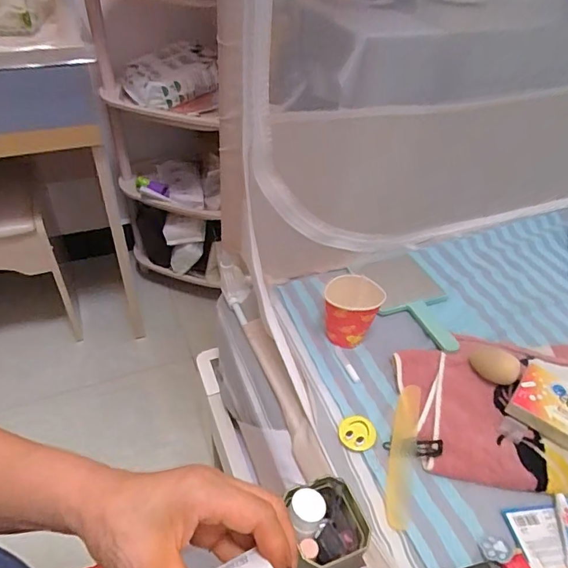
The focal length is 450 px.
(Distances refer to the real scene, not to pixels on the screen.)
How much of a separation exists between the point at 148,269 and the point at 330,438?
1.023 metres

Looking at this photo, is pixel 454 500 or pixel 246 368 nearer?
pixel 454 500

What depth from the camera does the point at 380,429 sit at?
0.530 meters

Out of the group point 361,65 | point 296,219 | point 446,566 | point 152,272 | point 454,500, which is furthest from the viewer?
point 152,272

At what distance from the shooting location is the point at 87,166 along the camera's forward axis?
4.022ft

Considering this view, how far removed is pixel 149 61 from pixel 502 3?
0.974 m

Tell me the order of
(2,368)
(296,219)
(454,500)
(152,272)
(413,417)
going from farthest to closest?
(152,272), (2,368), (296,219), (413,417), (454,500)

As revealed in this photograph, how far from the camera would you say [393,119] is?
2.010ft

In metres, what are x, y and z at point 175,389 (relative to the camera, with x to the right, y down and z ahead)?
(-0.278, 0.271, 1.159)

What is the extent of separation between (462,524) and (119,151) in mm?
1142

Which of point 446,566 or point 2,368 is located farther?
point 2,368

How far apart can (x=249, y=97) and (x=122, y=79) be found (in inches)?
30.08

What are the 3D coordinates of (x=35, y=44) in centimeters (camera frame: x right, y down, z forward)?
(-40.5, -39.0, 74.2)

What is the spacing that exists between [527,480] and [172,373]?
0.886m

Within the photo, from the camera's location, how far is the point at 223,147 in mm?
549

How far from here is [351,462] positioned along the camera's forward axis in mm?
504

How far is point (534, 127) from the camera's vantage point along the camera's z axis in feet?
2.466

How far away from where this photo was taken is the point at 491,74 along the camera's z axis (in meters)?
1.425

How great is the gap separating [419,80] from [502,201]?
14.17 inches

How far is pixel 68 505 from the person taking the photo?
0.272 m

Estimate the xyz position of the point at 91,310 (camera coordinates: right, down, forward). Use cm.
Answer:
(-55.2, 7.5, 129.9)

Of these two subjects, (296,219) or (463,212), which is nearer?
(296,219)

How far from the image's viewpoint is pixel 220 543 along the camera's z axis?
11.76 inches
